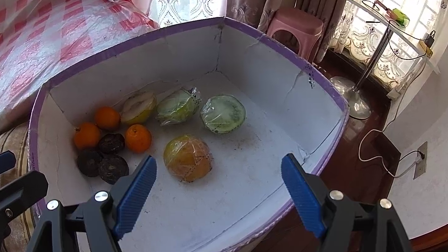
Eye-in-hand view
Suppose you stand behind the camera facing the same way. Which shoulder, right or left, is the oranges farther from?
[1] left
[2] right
2
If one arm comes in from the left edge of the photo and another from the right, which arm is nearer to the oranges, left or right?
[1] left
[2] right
1
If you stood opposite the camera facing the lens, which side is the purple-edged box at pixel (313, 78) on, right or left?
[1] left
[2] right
1
